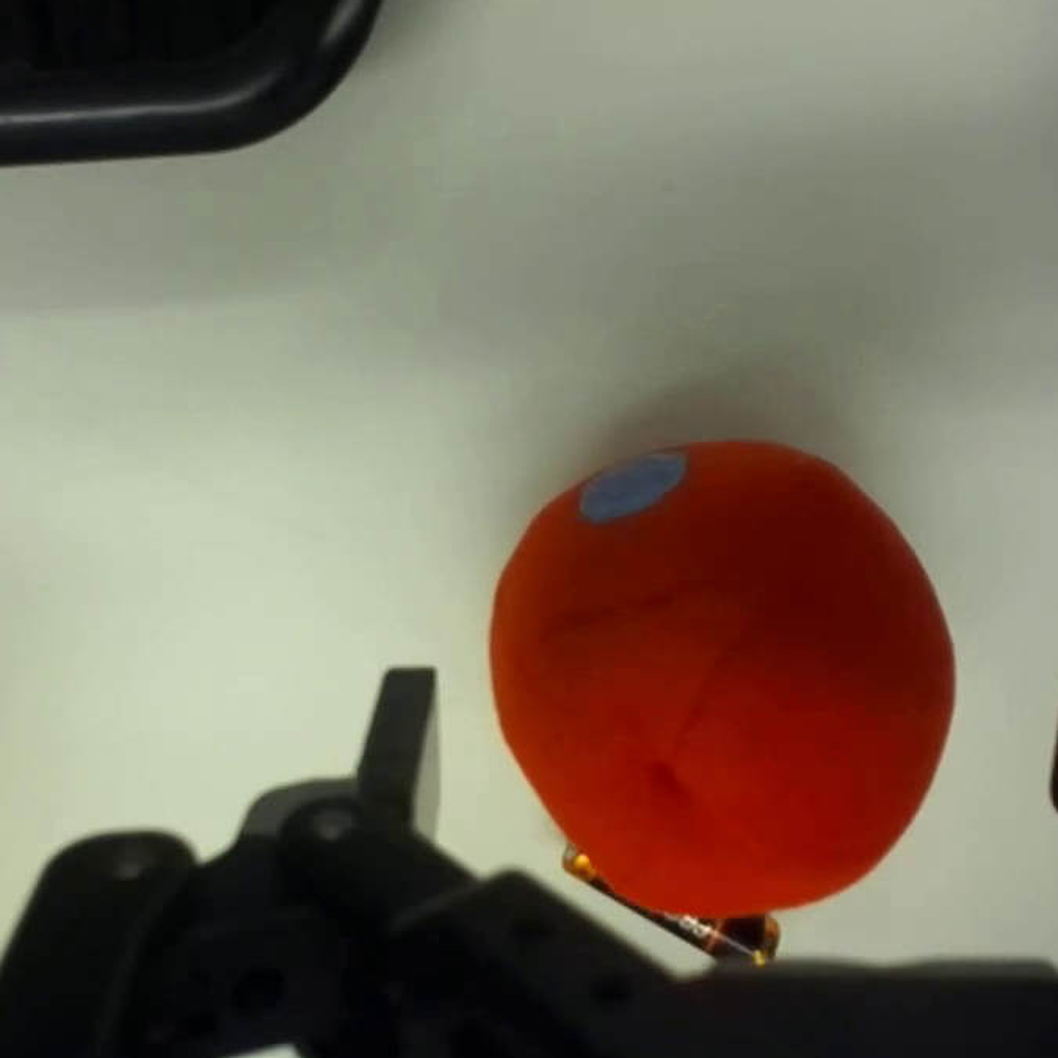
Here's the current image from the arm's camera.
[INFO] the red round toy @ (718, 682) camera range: 0.17 m.
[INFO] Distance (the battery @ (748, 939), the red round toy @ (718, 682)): 0.11 m.
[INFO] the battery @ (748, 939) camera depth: 0.25 m.
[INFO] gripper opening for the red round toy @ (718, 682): 0.07 m.
